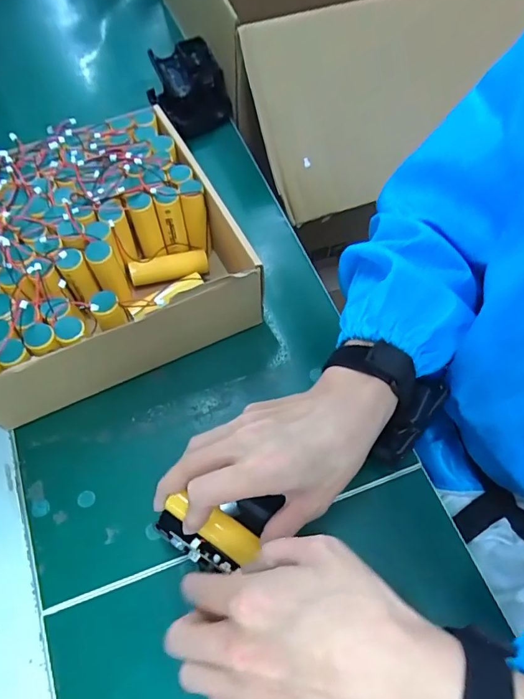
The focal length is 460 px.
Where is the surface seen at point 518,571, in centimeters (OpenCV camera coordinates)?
(22.2, 19.4, 37.7)

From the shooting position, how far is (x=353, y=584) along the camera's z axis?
0.204 m

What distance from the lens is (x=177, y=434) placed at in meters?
0.374

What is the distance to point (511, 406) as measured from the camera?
0.302 metres

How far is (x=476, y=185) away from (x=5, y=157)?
0.386 meters

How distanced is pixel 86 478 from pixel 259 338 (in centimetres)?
18.8

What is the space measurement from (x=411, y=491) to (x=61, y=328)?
0.290 meters

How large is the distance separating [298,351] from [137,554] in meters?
0.209

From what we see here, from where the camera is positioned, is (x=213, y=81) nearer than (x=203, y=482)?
No

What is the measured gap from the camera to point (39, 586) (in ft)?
1.020

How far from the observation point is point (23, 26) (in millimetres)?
928

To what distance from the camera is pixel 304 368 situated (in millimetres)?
399

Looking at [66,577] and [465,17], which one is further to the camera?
[465,17]

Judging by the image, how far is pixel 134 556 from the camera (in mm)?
323

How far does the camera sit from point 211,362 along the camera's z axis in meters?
0.407

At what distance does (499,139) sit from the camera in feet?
0.976

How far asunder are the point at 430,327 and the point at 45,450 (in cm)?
30.7

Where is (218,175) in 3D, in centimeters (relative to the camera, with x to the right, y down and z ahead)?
(-4.7, -18.2, 52.7)

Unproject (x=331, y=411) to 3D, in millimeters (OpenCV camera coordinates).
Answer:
(43, 41, 283)

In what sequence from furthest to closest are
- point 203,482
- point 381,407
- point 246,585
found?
point 381,407, point 203,482, point 246,585

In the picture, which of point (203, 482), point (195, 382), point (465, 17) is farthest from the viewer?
point (465, 17)

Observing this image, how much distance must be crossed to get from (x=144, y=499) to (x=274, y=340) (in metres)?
0.175

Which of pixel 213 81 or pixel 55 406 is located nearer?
pixel 55 406
